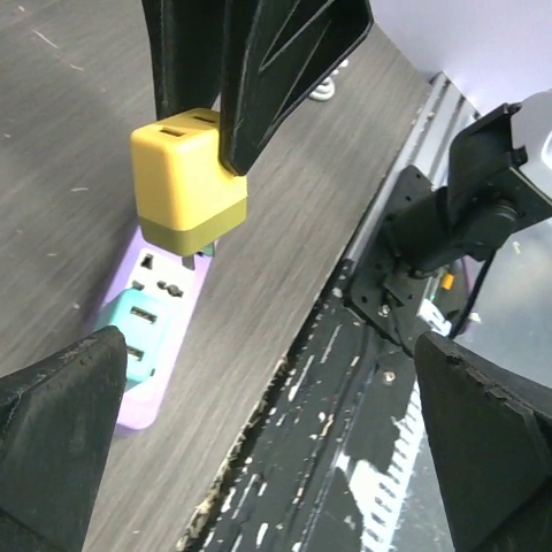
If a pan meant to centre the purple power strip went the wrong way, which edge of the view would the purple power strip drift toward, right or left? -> Left.
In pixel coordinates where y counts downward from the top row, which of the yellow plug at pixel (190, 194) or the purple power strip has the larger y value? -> The purple power strip.
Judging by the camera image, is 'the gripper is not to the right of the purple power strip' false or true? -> False.
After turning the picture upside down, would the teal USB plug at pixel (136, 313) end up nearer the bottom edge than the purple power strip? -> Yes.
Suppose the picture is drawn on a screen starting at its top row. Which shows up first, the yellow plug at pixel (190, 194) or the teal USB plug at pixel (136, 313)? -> The yellow plug.
